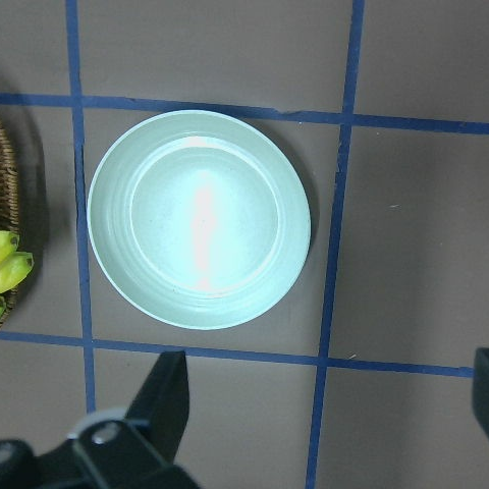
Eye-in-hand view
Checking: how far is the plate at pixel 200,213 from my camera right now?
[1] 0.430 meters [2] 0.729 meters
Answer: 1
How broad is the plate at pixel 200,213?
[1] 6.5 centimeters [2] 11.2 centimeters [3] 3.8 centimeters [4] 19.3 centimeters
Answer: 4
